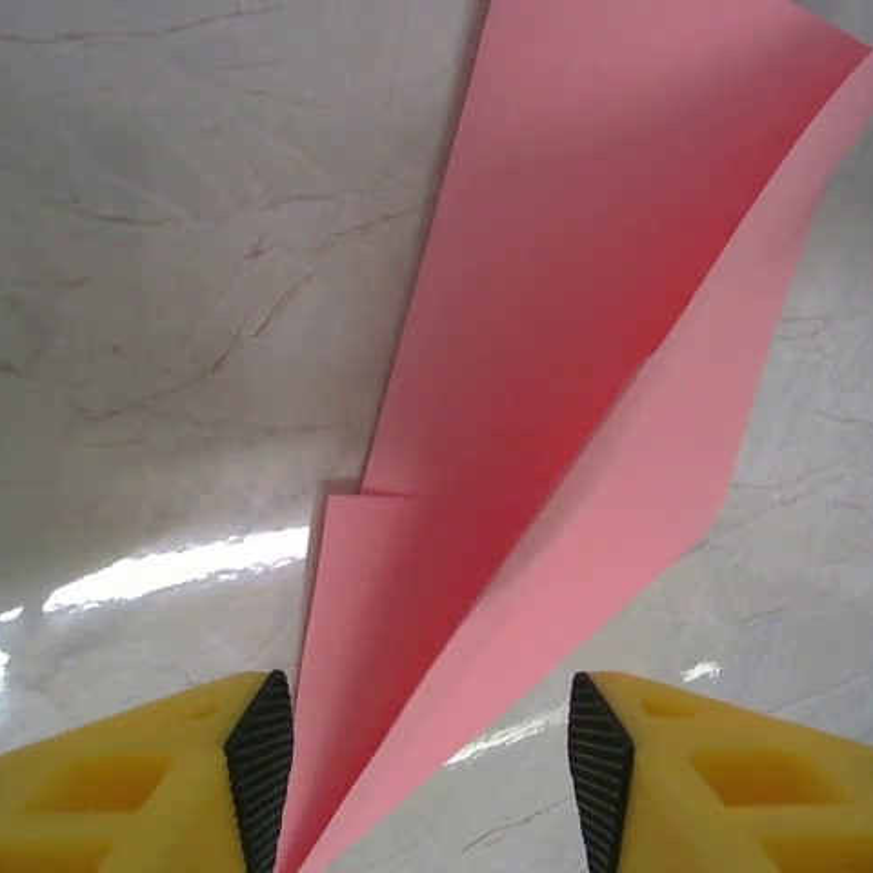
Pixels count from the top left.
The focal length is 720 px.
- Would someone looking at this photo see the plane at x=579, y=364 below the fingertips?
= no
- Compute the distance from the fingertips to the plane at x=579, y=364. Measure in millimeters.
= 79
